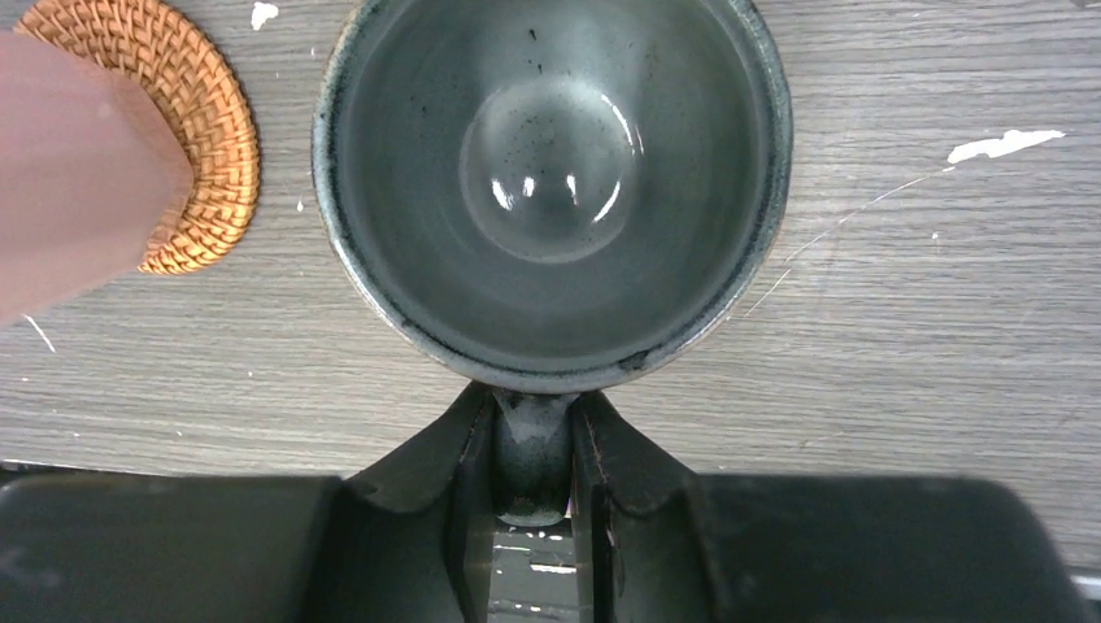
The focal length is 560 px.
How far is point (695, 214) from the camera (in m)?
0.109
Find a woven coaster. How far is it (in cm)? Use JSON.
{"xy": [131, 35], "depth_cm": 18.7}
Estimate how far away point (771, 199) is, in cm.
9.5
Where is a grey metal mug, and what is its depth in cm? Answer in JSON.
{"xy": [552, 136], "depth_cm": 11.9}
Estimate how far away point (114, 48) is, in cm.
18.8
